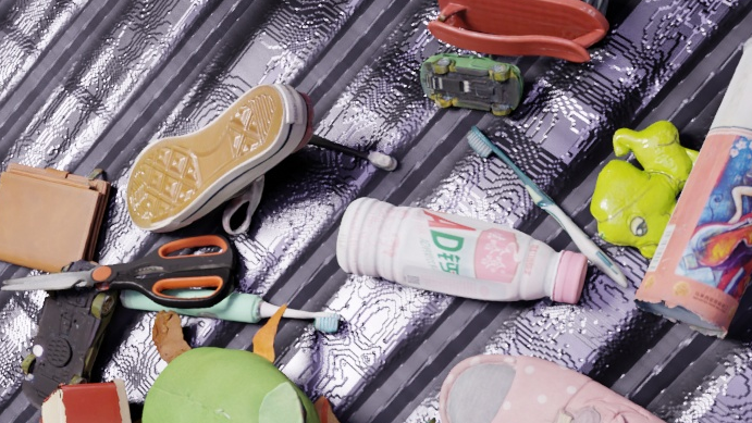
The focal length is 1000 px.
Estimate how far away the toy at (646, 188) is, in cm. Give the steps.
Edge pixels: (666, 120), (612, 244)
True size across the line of sight ≈ 10.7 cm
Size in the image = sqrt((666 - 612)^2 + (244 - 120)^2) = 135 px
Depth = focal length * true size / size in the image = 1000 * 10.7 / 135 = 79.3 cm
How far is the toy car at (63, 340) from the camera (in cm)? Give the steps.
Edge pixels: (82, 289), (39, 406)
True size across the line of sight ≈ 12.3 cm
Size in the image = sqrt((82 - 39)^2 + (406 - 289)^2) = 125 px
Depth = focal length * true size / size in the image = 1000 * 12.3 / 125 = 98.4 cm
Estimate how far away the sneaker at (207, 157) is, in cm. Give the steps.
Edge pixels: (127, 209), (311, 107)
True size across the line of sight ≈ 19.5 cm
Size in the image = sqrt((311 - 127)^2 + (209 - 107)^2) = 210 px
Depth = focal length * true size / size in the image = 1000 * 19.5 / 210 = 92.9 cm
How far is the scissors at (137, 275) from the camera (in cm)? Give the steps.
Edge pixels: (2, 289), (237, 259)
True size across the line of sight ≈ 22.6 cm
Size in the image = sqrt((237 - 2)^2 + (289 - 259)^2) = 237 px
Depth = focal length * true size / size in the image = 1000 * 22.6 / 237 = 95.4 cm
